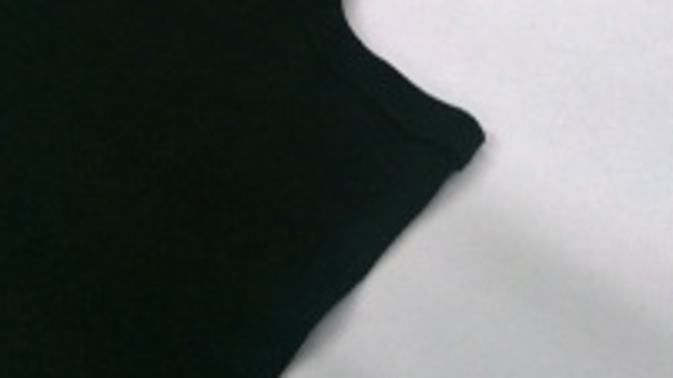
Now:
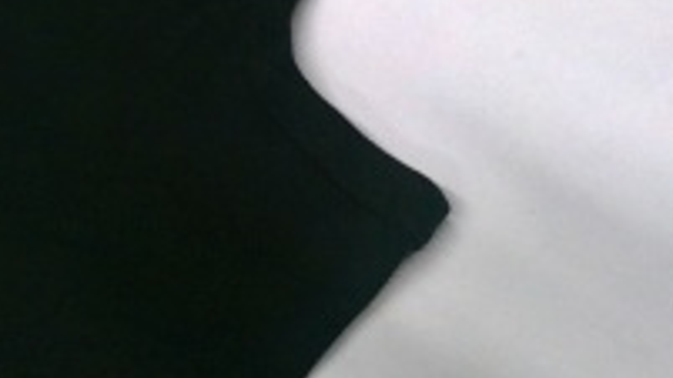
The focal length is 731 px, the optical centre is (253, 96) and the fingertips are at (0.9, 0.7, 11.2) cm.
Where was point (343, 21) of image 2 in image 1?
out of view
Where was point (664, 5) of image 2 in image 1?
out of view
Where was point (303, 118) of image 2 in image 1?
[358, 69]
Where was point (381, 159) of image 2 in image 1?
[427, 100]
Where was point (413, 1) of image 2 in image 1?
out of view
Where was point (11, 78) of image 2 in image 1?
[97, 39]
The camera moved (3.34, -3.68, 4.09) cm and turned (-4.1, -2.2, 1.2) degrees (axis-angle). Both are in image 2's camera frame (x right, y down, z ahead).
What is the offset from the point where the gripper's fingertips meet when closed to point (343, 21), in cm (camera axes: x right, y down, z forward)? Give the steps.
In image 1: out of view, so can't triangulate
Estimated depth ≈ 25.1 cm
Right of the camera = (x − centre x) × depth ÷ focal length = (343 − 253) × 25.1 ÷ 731 = 3.1 cm
Down from the camera = (y − centre y) × depth ÷ focal length = (21 − 96) × 25.1 ÷ 731 = -2.6 cm
From the fingertips = (right, down, depth) − fingertips = (3.1, -2.6, 25.1) − (0.9, 0.7, 11.2) = (2.2, -3.3, 13.9) cm
Between the fingers? no
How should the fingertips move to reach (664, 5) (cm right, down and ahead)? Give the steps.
In image 1: out of view, so can't triangulate
Estimated depth ≈ 23.5 cm
Right of the camera = (x − centre x) × depth ÷ focal length = (664 − 253) × 23.5 ÷ 731 = 13.2 cm
Down from the camera = (y − centre y) × depth ÷ focal length = (5 − 96) × 23.5 ÷ 731 = -2.9 cm
From the fingertips = (right, down, depth) − fingertips = (13.2, -2.9, 23.5) − (0.9, 0.7, 11.2) = (12.3, -3.6, 12.3) cm
Between the fingers? no
